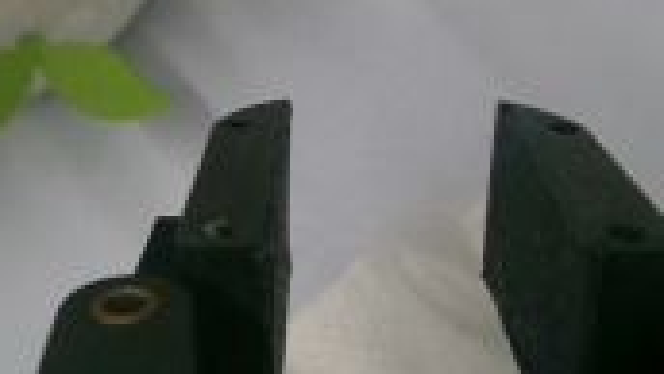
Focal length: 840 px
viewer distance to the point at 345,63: 0.238 m.
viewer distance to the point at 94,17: 0.201 m.
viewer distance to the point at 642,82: 0.227 m.
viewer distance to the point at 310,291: 0.221 m.
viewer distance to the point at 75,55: 0.197 m.
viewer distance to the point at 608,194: 0.081 m.
